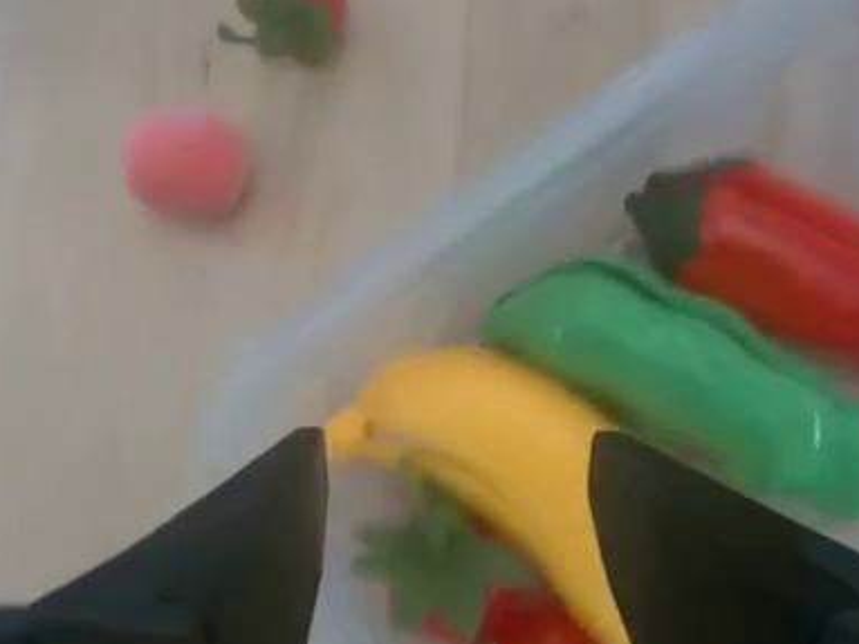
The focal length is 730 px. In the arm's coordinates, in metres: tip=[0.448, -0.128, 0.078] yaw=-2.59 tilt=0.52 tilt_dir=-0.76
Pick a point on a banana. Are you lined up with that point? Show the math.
Banana: at (499, 465)
Going straight down, the gripper lands at: (464, 481)
Gap right in the picture ≈ 0.008 m
Gap up in the picture ≈ 0.003 m
Picture right, in the arm's axes = (cos(yaw), sin(yaw)) = (cos(-2.59), sin(-2.59)) = (-0.852, -0.524)
Picture up, in the arm's axes = (-sin(yaw), cos(yaw)) = (0.524, -0.852)
Move = gap right · picture right + gap up · picture up = 0.008 · (-0.852, -0.524) + 0.003 · (0.524, -0.852) = (-0.005, -0.007) m
Goal = tip + move = (0.448, -0.128) + (-0.005, -0.007) = (0.443, -0.135) m
Distance to move = √((-0.005)² + (-0.007)²) = 0.009 m
Lined up (within 0.02 m)? 0.009 < 0.02, so yes
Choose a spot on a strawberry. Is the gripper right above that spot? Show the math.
Strawberry: at (438, 562)
Going straight down, the gripper lands at: (464, 481)
Gap right in the picture ≈ -0.005 m
Gap up in the picture ≈ -0.017 m
Picture right, in the arm's axes = (cos(yaw), sin(yaw)) = (cos(-2.59), sin(-2.59)) = (-0.852, -0.524)
Picture up, in the arm's axes = (-sin(yaw), cos(yaw)) = (0.524, -0.852)
Move = gap right · picture right + gap up · picture up = -0.005 · (-0.852, -0.524) + (-0.017) · (0.524, -0.852) = (-0.005, 0.017) m
Goal = tip + move = (0.448, -0.128) + (-0.005, 0.017) = (0.443, -0.111) m
Distance to move = √((-0.005)² + 0.017²) = 0.018 m
Lined up (within 0.02 m)? 0.018 < 0.02, so yes
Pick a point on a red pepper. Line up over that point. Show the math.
Red pepper: at (813, 286)
Going straight down, the gripper lands at: (464, 481)
Gap right in the picture ≈ 0.075 m
Gap up in the picture ≈ 0.042 m
Picture right, in the arm's axes = (cos(yaw), sin(yaw)) = (cos(-2.59), sin(-2.59)) = (-0.852, -0.524)
Picture up, in the arm's axes = (-sin(yaw), cos(yaw)) = (0.524, -0.852)
Move = gap right · picture right + gap up · picture up = 0.075 · (-0.852, -0.524) + 0.042 · (0.524, -0.852) = (-0.042, -0.075) m
Goal = tip + move = (0.448, -0.128) + (-0.042, -0.075) = (0.406, -0.203) m
Distance to move = √((-0.042)² + (-0.075)²) = 0.086 m
Already lined up (within 0.02 m)? 0.086 ≥ 0.02, so no
